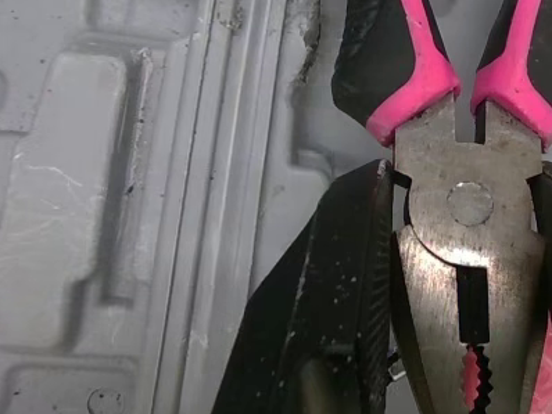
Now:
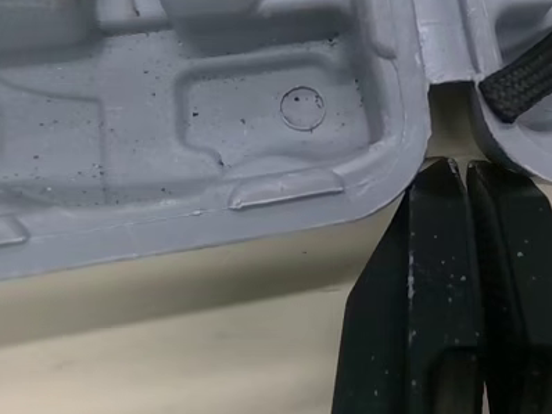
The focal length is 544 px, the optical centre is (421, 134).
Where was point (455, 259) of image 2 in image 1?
on the gripper
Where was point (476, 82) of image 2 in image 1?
out of view
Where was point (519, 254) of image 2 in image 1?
on the gripper
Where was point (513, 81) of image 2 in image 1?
out of view
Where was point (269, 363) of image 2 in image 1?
out of view
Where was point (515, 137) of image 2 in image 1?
out of view
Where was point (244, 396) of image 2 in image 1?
out of view
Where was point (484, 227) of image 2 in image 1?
on the gripper
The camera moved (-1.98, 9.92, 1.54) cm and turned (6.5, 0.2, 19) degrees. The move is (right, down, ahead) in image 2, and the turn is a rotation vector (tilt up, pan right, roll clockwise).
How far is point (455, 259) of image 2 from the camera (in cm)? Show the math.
Match in image 1: it moves with the camera, so can't triangulate
Estimated depth ≈ 6.7 cm
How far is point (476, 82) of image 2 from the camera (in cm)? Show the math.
Match in image 1: out of view, so can't triangulate
Estimated depth ≈ 8.6 cm
